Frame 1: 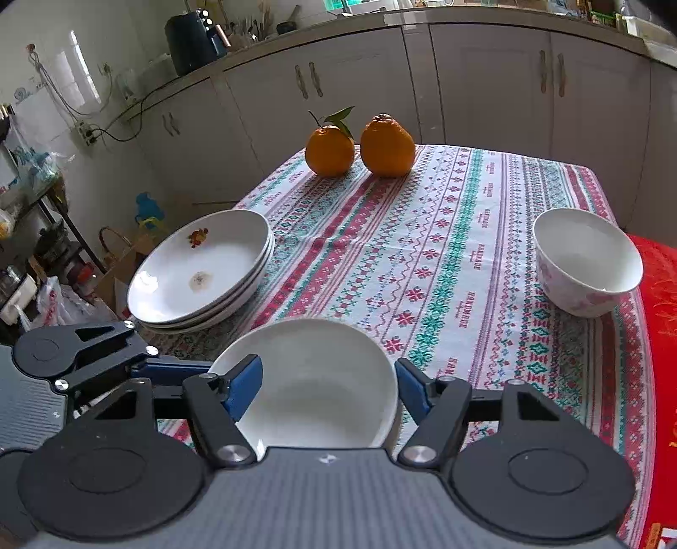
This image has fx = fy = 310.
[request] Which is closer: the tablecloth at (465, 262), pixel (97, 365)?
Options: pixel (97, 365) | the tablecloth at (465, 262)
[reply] pixel (97, 365)
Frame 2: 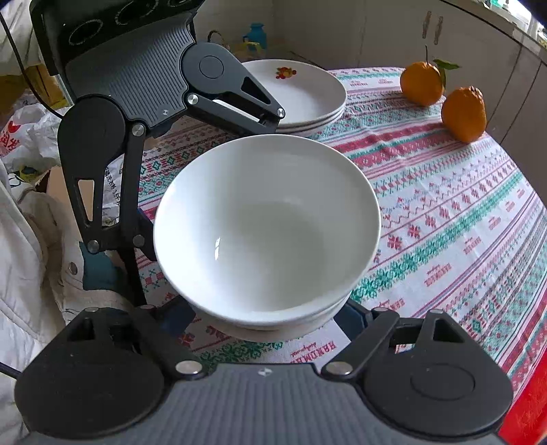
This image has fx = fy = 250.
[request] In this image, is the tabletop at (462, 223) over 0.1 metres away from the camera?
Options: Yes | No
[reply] Yes
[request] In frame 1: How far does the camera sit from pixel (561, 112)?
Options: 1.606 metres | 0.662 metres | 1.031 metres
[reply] 0.662 metres
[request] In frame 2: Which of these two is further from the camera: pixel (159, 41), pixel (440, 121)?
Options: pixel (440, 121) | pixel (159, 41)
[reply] pixel (440, 121)
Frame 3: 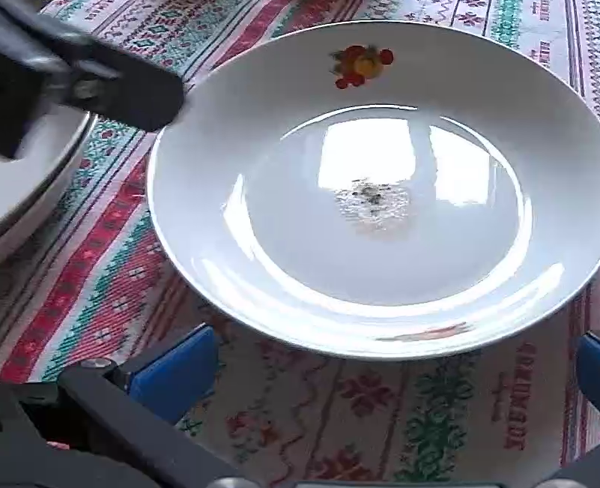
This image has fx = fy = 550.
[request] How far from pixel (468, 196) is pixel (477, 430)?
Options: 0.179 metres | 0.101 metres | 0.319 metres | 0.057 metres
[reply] 0.101 metres
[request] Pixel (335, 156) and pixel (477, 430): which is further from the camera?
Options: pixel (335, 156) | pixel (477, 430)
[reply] pixel (335, 156)
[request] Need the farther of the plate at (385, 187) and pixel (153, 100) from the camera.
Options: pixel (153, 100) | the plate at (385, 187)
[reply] the plate at (385, 187)
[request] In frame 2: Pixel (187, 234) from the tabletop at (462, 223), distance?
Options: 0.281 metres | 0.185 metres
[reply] 0.281 metres
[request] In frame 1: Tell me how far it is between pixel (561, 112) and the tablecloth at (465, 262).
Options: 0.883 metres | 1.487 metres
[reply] 0.883 metres
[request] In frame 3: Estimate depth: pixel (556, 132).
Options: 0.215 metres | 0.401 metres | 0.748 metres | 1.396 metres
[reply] 0.215 metres
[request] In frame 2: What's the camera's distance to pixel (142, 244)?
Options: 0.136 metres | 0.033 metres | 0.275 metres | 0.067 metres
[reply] 0.136 metres
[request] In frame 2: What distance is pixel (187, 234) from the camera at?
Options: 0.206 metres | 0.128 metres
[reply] 0.128 metres
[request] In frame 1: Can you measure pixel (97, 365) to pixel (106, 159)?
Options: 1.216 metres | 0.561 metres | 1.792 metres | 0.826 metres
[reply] 1.792 metres
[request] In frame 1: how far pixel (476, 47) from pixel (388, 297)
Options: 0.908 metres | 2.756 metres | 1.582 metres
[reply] 0.908 metres
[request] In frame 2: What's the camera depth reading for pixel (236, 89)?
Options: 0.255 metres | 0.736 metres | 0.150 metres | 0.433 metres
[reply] 0.150 metres
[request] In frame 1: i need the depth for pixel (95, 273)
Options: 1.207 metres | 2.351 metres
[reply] 1.207 metres
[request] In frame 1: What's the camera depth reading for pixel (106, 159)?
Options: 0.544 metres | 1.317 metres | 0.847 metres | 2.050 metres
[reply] 1.317 metres
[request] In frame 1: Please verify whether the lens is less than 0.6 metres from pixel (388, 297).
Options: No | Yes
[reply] Yes
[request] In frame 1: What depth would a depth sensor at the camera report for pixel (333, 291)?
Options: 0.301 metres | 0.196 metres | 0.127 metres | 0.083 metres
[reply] 0.301 metres
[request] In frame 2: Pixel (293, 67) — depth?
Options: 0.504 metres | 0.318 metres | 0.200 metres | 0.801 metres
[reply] 0.318 metres
